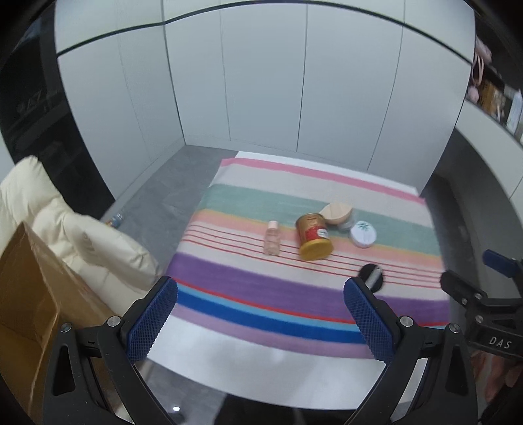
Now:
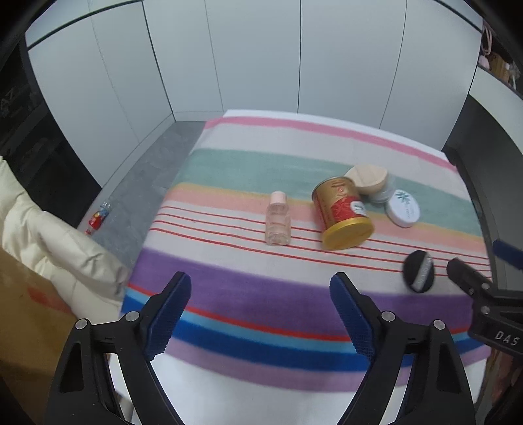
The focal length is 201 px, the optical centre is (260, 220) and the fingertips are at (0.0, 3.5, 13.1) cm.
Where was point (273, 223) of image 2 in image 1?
[269, 241]
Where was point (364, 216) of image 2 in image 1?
[326, 239]
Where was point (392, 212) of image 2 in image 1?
[352, 237]
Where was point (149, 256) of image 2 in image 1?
[182, 258]
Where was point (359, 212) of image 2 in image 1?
[322, 236]
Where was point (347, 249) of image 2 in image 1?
[316, 260]
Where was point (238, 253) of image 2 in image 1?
[244, 259]
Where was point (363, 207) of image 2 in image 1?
[326, 232]
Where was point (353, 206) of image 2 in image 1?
[319, 232]
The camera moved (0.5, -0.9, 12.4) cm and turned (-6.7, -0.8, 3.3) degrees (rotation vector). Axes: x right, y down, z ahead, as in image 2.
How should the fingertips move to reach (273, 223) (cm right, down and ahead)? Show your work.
In image 1: (269, 241)
Lens distortion: small
With the camera's turn undone = (269, 241) rotated by (6.7, 0.8, -3.3) degrees = (272, 217)
Disparity in y = 217 - 223 = -6 px, too small to triangulate
Depth ≈ 22.5 cm
Right of the camera = (x - centre x) × depth / focal length = (273 - 260) × 22.5 / 201 = 1.5 cm
Down from the camera = (y - centre y) × depth / focal length = (223 - 220) × 22.5 / 201 = 0.3 cm
From the fingertips = (right, down, depth) - fingertips = (1.5, 0.3, 22.5) - (0.0, 3.5, 13.1) = (1.5, -3.2, 9.4) cm
Would the fingertips close on that exact spot? no
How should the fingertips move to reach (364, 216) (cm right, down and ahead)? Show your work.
In image 1: (326, 239)
Lens distortion: too large to triangulate
Depth ≈ 17.5 cm
Right of the camera ≈ 10.1 cm
Down from the camera ≈ -0.4 cm
From the fingertips = (right, down, depth) - fingertips = (10.1, -0.4, 17.5) - (0.0, 3.5, 13.1) = (10.1, -3.9, 4.4) cm
Would the fingertips close on that exact spot? no
